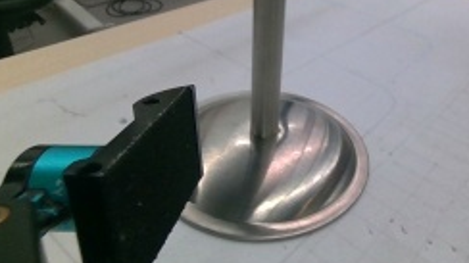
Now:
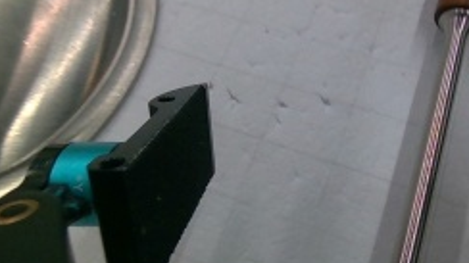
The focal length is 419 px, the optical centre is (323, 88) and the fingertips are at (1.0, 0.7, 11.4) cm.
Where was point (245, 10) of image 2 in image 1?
[413, 190]
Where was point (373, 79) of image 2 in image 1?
out of view
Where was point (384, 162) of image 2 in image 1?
out of view
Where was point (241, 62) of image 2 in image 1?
[409, 214]
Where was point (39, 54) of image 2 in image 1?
[282, 178]
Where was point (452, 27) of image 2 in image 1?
out of view
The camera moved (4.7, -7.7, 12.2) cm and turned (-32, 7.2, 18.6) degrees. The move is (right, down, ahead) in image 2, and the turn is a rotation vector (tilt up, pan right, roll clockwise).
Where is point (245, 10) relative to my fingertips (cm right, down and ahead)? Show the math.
Match in image 1: (413, 190)
Lens distortion: small
Without the rotation = (413, 190) rotated by (32, -7.2, -18.6) degrees = (350, -73)
Disparity in x = 350 - 245 = 105 px
Pixels from centre = 350 - 323 = 27 px
Depth = (focal length * move right - pixels from centre * move ahead) / disparity = (419 * 4.7 - 27 * 12.2) / 105 = (1969.3 - 329.4) / 105 = 1639.9 / 105 = 15.6 cm
Right of the camera = (x - centre x) * depth / focal length = (245 - 323) * 15.6 / 419 = -2.9 cm
Down from the camera = (y - centre y) * depth / focal length = (10 - 88) * 15.6 / 419 = -2.9 cm
Offset = (right, down, depth) - fingertips = (-2.9, -2.9, 15.6) - (1.0, 0.7, 11.4) = (-3.9, -3.6, 4.2) cm
Between the fingers? no
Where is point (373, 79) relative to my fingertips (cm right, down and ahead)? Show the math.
Match in image 1: out of view, so can't triangulate
Depth: about 14.1 cm
Right of the camera = (x - centre x) * depth / focal length = (373 - 323) * 14.1 / 419 = 1.7 cm
Down from the camera = (y - centre y) * depth / focal length = (79 - 88) * 14.1 / 419 = -0.3 cm
Offset = (right, down, depth) - fingertips = (1.7, -0.3, 14.1) - (1.0, 0.7, 11.4) = (0.7, -1.0, 2.7) cm
Between the fingers? no
